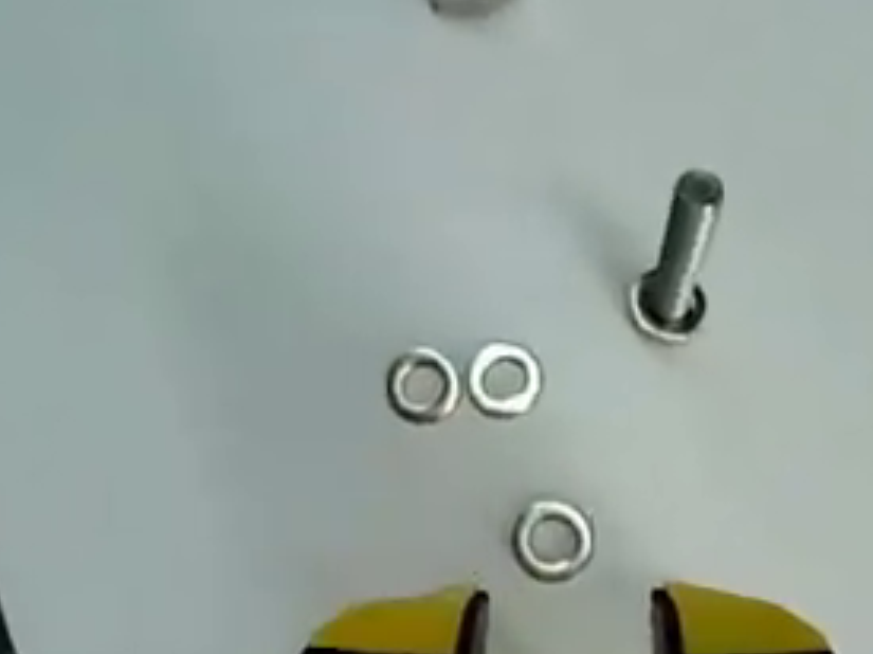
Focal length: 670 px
To grasp the washer at (547, 512), what opening width is needed? Give it in m. Number only.

0.02

